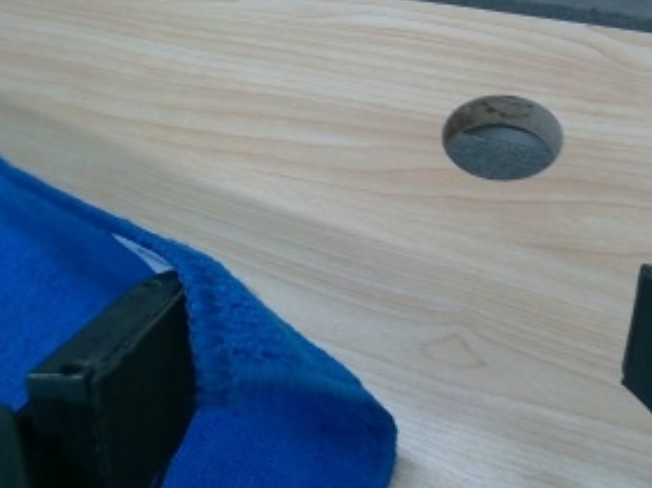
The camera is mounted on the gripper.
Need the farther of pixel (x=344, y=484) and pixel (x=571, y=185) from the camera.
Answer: pixel (x=571, y=185)
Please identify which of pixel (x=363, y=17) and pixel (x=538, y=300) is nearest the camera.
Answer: pixel (x=538, y=300)
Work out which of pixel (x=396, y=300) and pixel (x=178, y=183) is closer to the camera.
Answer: pixel (x=396, y=300)
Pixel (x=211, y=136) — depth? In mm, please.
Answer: 242
